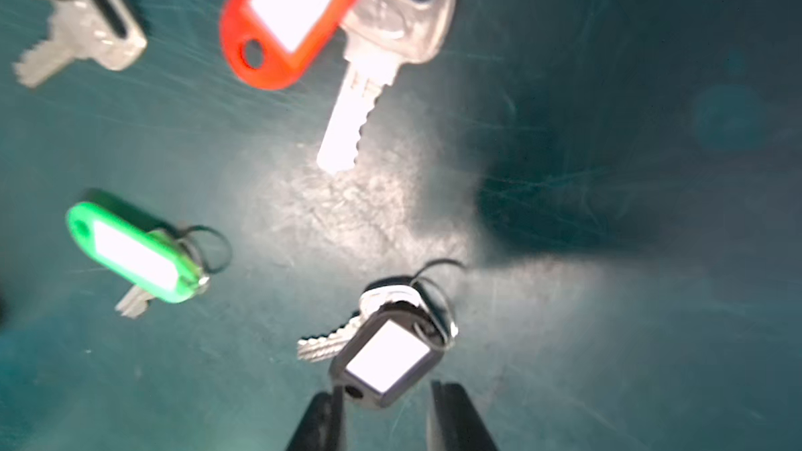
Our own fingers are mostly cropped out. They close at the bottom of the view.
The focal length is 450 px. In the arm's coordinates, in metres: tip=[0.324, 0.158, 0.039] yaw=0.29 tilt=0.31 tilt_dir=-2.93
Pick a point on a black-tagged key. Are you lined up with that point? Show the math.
Black-tagged key: pixel (387, 360)
Where the gripper would land: (434, 323)
Error right in the picture ~ -0.013 m
Error up in the picture ~ -0.017 m
Picture right, in the arm's axes = (cos(yaw), sin(yaw)) = (cos(0.29), sin(0.29)) = (0.958, 0.286)
Picture up, in the arm's axes = (-sin(yaw), cos(yaw)) = (-0.286, 0.958)
Move = error right * picture right + error up * picture up = -0.013 * (0.958, 0.286) + (-0.017) * (-0.286, 0.958) = (-0.008, -0.020) m
New position = tip + move = (0.324, 0.158) + (-0.008, -0.020) = (0.316, 0.138) m
Length of the move = sqrt((-0.008)**2 + (-0.020)**2) = 0.022 m
Lined up (within 0.02 m)? 0.022 >= 0.02, so no
